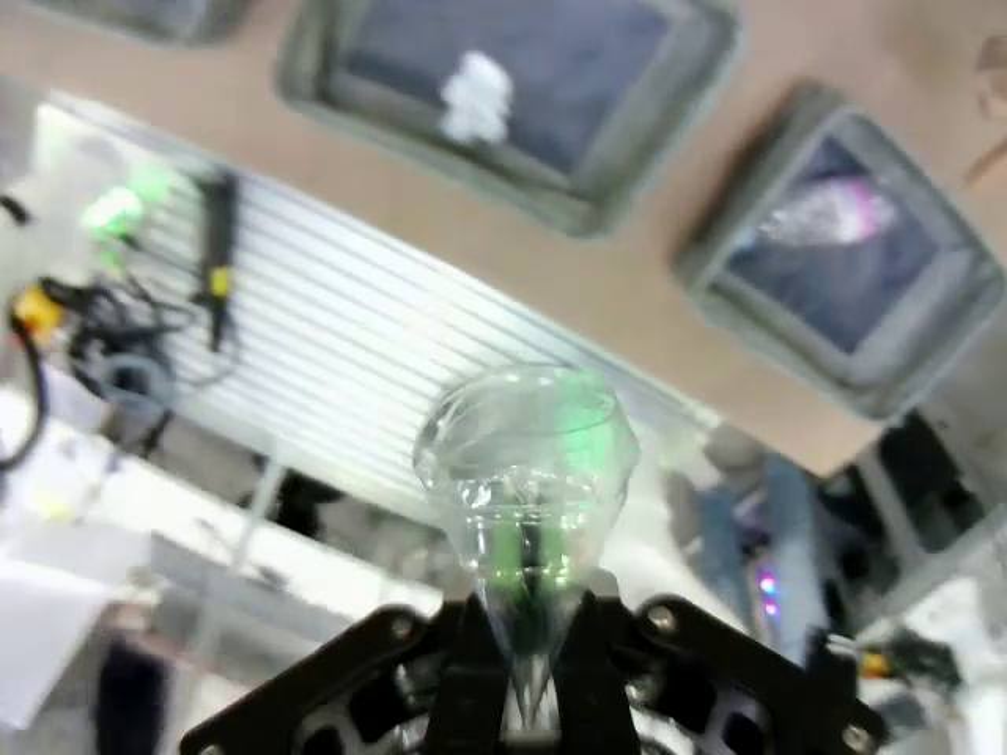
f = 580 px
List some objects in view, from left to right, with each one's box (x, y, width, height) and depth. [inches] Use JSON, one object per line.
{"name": "black handheld tool", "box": [194, 170, 44, 182], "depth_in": 23.3}
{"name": "gray plastic bin", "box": [277, 0, 463, 238], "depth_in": 16.0}
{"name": "clear plastic bottle", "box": [414, 365, 225, 362], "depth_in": 4.8}
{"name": "white crumpled object", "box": [441, 50, 72, 95], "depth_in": 15.8}
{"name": "gray plastic bin", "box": [677, 85, 327, 335], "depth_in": 20.2}
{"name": "clear plastic bottle", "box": [758, 178, 140, 69], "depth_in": 15.8}

